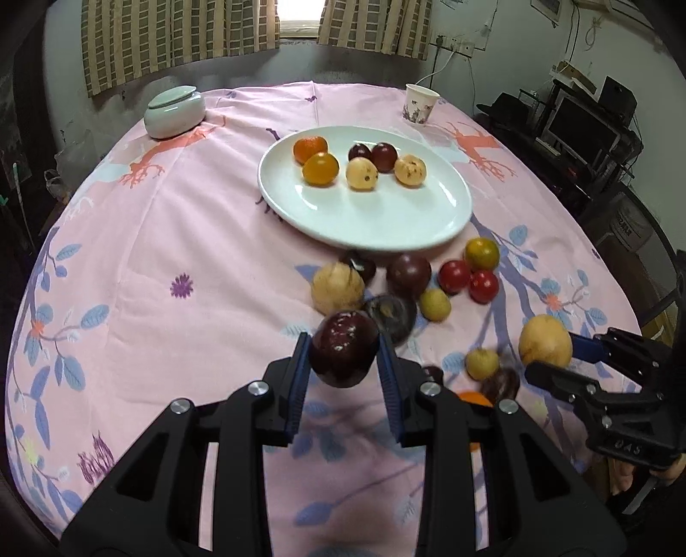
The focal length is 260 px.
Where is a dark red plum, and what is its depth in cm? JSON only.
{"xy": [344, 349], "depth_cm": 9.9}
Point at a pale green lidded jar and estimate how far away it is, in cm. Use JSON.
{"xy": [173, 110], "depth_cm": 35.4}
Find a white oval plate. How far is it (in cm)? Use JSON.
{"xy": [385, 222], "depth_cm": 27.8}
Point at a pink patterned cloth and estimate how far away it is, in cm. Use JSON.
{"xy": [171, 256], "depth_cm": 22.8}
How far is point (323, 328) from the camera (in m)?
0.106
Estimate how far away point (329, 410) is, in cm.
16.4
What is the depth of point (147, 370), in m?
0.158
